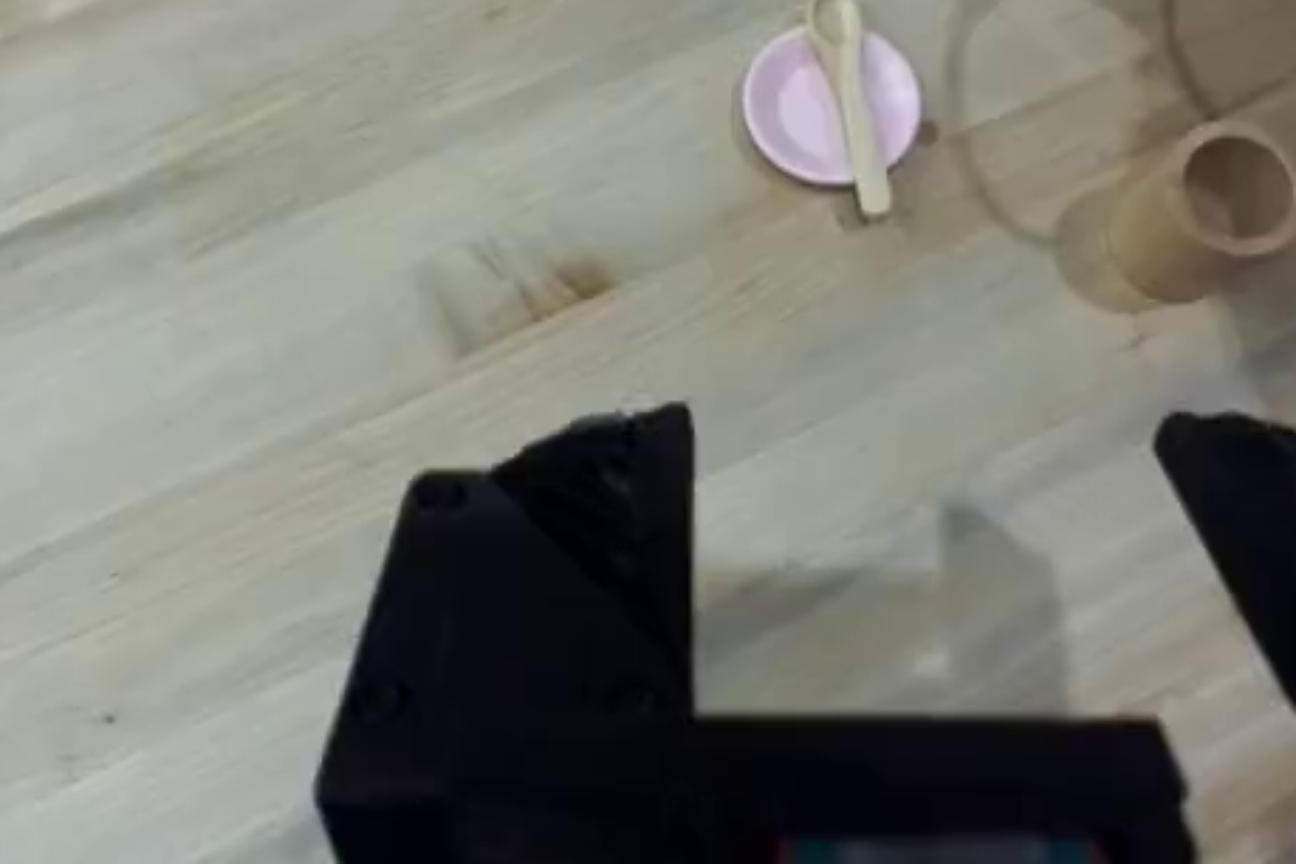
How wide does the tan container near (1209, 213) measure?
It's about 50 millimetres across.
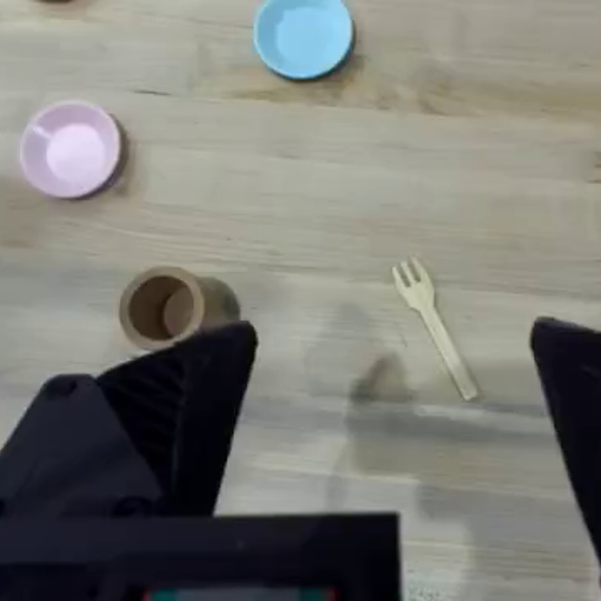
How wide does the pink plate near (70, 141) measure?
It's about 81 millimetres across.
